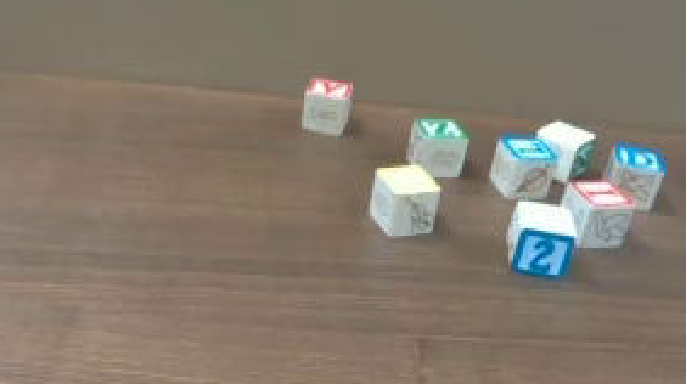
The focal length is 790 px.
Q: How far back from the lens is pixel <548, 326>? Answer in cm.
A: 41.3 centimetres
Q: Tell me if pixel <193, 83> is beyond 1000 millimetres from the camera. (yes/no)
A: no
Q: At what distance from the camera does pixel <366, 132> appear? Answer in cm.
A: 58.5 centimetres
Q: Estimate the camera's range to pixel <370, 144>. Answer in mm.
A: 566 millimetres
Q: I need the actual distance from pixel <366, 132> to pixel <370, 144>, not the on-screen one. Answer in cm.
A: 2.2 centimetres
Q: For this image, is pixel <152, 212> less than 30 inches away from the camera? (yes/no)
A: yes
